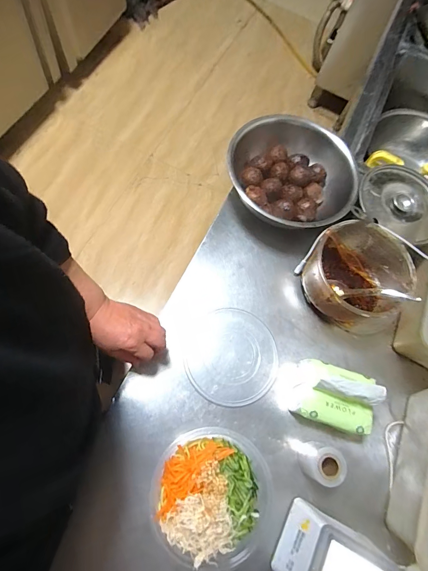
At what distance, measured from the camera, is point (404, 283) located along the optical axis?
1.898ft

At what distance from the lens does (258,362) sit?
58.3cm

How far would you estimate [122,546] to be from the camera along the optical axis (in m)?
0.464

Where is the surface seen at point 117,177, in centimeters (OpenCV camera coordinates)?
(-48.8, -54.2, 162.6)

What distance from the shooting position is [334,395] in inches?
20.43

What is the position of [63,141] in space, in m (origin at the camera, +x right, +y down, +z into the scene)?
(-0.752, -0.719, 1.609)

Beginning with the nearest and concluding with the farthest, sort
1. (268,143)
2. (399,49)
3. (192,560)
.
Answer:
(192,560) < (268,143) < (399,49)

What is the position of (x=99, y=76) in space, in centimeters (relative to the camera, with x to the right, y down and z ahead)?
(-66.5, -121.1, 187.7)

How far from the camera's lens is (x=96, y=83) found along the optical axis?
6.056 ft

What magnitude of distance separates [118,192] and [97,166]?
17.9cm

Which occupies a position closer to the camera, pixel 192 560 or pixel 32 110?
pixel 192 560

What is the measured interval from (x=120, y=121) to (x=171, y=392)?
171.3cm

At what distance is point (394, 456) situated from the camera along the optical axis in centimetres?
56.2

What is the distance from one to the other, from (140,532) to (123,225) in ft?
4.227

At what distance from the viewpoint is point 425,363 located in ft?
1.975

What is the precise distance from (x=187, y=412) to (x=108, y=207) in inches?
49.90

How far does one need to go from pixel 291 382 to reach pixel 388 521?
0.251m

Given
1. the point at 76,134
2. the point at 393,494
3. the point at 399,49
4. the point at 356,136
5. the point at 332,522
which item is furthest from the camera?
the point at 76,134

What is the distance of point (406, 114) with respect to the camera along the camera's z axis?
110.0 cm

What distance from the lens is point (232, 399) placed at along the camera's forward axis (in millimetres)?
558

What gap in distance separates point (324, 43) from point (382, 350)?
228.5 cm

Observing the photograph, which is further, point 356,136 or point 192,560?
point 356,136

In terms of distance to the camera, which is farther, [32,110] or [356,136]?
[32,110]
